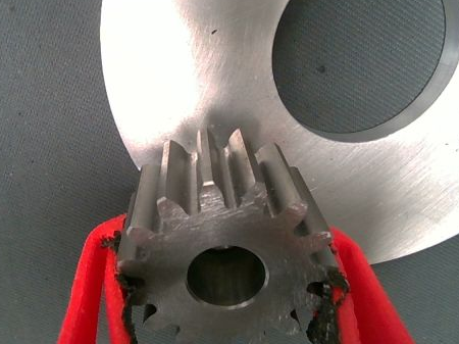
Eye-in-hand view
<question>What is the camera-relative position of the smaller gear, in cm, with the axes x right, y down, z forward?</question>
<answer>[0.8, 2.8, 8.2]</answer>
